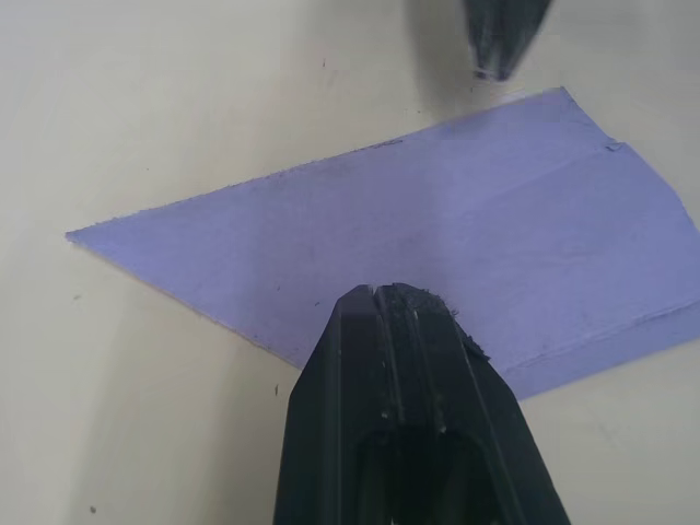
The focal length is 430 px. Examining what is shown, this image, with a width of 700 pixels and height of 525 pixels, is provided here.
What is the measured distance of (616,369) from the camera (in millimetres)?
89

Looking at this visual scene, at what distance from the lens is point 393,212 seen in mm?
110

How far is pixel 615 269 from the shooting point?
3.78 inches

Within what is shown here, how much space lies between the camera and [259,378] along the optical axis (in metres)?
0.098

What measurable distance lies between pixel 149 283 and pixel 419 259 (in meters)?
0.068

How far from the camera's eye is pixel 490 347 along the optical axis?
0.306 ft

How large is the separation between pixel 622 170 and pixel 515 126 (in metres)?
0.030

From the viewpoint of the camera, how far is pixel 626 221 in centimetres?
10.2

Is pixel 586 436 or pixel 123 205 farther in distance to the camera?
pixel 123 205

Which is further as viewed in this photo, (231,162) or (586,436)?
(231,162)

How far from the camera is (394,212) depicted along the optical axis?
0.110 metres

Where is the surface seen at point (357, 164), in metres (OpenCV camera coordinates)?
(0.002, -0.027, 0.119)

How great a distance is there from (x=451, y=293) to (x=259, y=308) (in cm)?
4.5

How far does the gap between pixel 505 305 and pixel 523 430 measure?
0.040m

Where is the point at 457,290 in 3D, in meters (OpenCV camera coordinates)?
(0.025, 0.007, 0.099)

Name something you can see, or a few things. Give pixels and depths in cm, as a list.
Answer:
- paper [459, 240]: 10.5 cm

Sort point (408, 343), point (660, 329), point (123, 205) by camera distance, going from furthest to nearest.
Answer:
point (123, 205), point (660, 329), point (408, 343)

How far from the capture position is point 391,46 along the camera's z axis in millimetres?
144
